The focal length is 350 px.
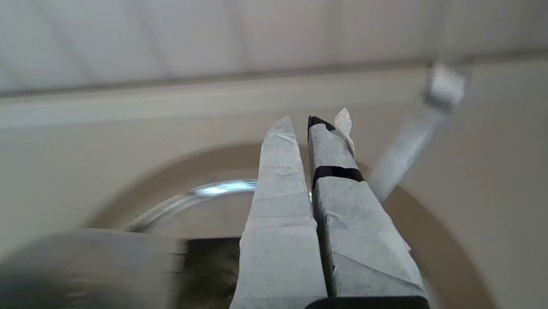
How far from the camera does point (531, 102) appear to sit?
292mm

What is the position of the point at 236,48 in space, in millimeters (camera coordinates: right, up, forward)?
(-33, 92, 303)

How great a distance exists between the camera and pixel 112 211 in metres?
0.283

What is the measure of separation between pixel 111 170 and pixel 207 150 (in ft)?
0.291

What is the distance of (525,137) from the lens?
277 mm

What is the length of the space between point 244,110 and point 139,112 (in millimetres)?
102

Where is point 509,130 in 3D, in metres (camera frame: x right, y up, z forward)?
(0.191, 0.019, 0.282)

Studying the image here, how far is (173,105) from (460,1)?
25.5cm

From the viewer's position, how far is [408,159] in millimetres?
280

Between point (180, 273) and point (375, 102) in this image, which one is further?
point (375, 102)

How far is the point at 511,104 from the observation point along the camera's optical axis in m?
0.294

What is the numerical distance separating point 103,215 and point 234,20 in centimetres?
18.8

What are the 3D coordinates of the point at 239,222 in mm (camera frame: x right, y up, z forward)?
(-26, -50, 264)

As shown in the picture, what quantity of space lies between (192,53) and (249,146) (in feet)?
0.322

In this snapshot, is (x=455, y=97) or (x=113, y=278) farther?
(x=455, y=97)

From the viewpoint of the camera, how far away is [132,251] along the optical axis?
0.244m

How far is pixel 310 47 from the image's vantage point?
29.9cm

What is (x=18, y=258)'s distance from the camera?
222mm

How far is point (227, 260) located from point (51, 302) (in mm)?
109

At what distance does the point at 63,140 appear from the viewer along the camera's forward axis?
1.116 ft

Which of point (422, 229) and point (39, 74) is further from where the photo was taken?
point (39, 74)
